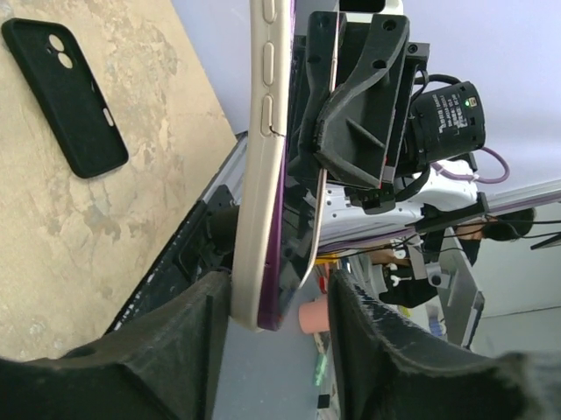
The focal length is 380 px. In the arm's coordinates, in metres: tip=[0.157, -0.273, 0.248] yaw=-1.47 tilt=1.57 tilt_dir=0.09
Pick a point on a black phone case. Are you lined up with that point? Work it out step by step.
Black phone case: pixel (66, 91)
Going straight down, the gripper lands at: (280, 277)
Error right in the picture ≈ -0.026 m
Error up in the picture ≈ 0.258 m
Picture right, in the arm's axes = (cos(yaw), sin(yaw)) = (cos(-1.47), sin(-1.47)) = (0.101, -0.995)
Picture up, in the arm's axes = (-sin(yaw), cos(yaw)) = (0.995, 0.101)
Move = error right * picture right + error up * picture up = -0.026 * (0.101, -0.995) + 0.258 * (0.995, 0.101) = (0.254, 0.052) m
Goal = tip + move = (0.157, -0.273) + (0.254, 0.052) = (0.411, -0.221) m
Distance to move = sqrt(0.254^2 + 0.052^2) = 0.259 m
Lined up (within 0.02 m)? 0.259 >= 0.02, so no
